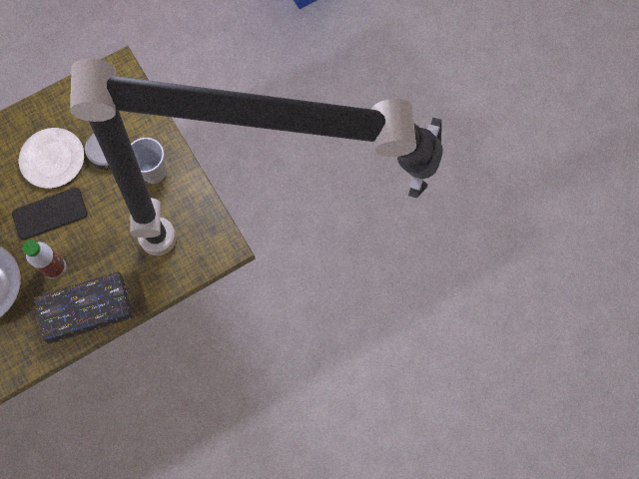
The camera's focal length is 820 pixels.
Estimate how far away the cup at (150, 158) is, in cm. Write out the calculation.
Physical span ≈ 9.7 cm
Endpoints: (143, 138), (159, 181)
Apparent span = √((159 − 143)² + (181 − 138)²) = 46 px
Depth = focal length × physical span ÷ apparent span = 820 × 9.7 ÷ 46 = 172.9 cm
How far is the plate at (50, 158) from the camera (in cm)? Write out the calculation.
Physical span ≈ 13.8 cm
Endpoints: (19, 158), (83, 158)
Apparent span = 83 − 19 = 64 px
Depth = focal length × physical span ÷ apparent span = 820 × 13.8 ÷ 64 = 176.8 cm
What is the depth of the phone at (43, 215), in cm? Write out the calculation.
Physical span ≈ 14.9 cm
Endpoints: (15, 225), (83, 201)
Apparent span = √((83 − 15)² + (225 − 201)²) = 72 px
Depth = focal length × physical span ÷ apparent span = 820 × 14.9 ÷ 72 = 169.7 cm
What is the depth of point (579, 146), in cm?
272.9
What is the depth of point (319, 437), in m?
2.45
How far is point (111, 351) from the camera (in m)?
2.53
